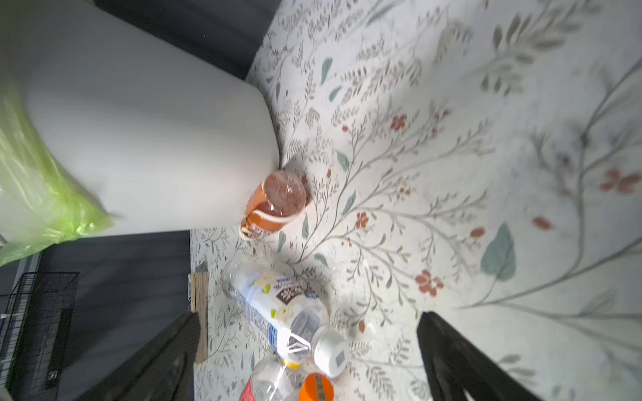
Depth-wise, along the approach, the green bag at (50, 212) lies in front of the fingers by 116 millimeters.
Relative to the end effector, the green bag falls on the left.
